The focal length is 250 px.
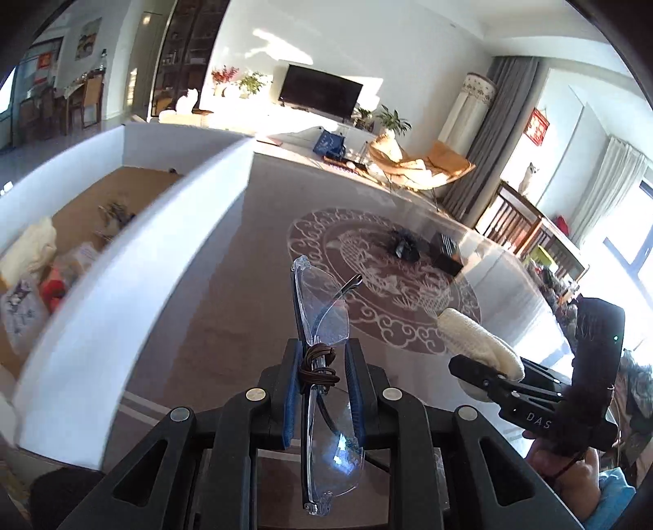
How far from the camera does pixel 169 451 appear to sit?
4.9 centimetres

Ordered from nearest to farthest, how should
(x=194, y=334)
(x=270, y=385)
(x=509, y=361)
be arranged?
(x=270, y=385)
(x=509, y=361)
(x=194, y=334)

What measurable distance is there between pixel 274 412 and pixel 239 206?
387 mm

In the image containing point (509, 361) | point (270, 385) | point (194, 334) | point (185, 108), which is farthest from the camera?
point (185, 108)

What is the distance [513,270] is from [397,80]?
2.809 metres

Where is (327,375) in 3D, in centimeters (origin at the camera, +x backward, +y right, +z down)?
(-10.6, 0.3, 4.1)

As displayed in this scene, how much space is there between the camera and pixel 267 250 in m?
0.340

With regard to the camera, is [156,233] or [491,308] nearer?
[156,233]

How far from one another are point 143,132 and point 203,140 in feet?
0.490

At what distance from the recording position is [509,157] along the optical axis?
1.761 meters

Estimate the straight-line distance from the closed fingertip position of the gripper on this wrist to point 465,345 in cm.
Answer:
14.5

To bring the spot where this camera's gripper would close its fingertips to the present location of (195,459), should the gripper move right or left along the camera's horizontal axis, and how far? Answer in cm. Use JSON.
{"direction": "left", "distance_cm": 3.8}

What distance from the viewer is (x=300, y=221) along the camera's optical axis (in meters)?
0.417

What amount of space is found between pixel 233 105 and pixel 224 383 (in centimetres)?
315.6

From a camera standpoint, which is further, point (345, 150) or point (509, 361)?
point (345, 150)

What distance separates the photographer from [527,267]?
787mm

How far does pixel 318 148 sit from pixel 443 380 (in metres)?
2.731

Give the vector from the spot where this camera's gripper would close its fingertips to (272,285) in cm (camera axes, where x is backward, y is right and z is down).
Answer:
(-16.5, -5.7, -3.1)

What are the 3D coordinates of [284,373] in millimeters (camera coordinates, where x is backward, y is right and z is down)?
(-92, -14, 35)

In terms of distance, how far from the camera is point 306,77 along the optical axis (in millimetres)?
2189

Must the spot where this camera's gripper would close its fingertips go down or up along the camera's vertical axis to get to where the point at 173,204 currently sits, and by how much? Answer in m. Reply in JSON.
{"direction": "up", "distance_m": 0.104}

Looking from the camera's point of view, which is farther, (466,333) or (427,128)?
(427,128)

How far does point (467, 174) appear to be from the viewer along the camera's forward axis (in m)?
2.256

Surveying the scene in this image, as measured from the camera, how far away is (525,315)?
466 mm

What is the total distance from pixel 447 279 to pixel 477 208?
8.025ft

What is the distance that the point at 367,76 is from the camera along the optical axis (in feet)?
7.117

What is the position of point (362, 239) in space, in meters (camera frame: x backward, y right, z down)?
(-0.437, 0.074, -0.078)
